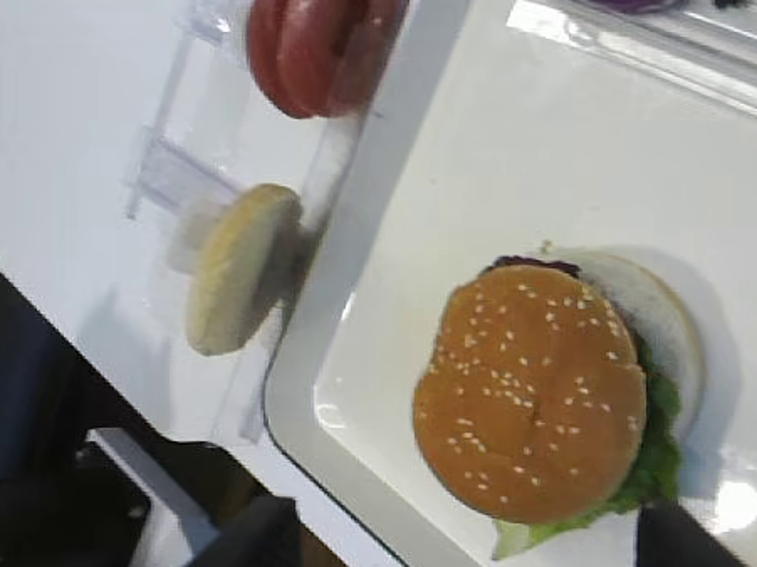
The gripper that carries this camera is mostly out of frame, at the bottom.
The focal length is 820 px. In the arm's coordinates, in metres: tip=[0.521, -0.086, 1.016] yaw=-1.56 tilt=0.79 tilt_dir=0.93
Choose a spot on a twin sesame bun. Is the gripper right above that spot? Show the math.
Twin sesame bun: at (529, 403)
Spot straight below the gripper: (468, 563)
Offset right in the image ≈ -0.072 m (measured parallel to the ground, though from here the point appears right of the landing spot)
Offset up in the image ≈ 0.023 m
Image right, in the arm's axes = (cos(yaw), sin(yaw)) = (cos(-1.56), sin(-1.56)) = (0.011, -1.000)
Image up, in the arm's axes = (-sin(yaw), cos(yaw)) = (1.000, 0.011)
Move = offset right × image right + offset up × image up = -0.072 × (0.011, -1.000) + 0.023 × (1.000, 0.011) = (0.022, 0.072) m
Target = tip + move = (0.521, -0.086) + (0.022, 0.072) = (0.543, -0.014) m
Length of the move = √(0.022² + 0.072²) = 0.075 m
Lined up (within 0.02 m)? 0.075 ≥ 0.02, so no
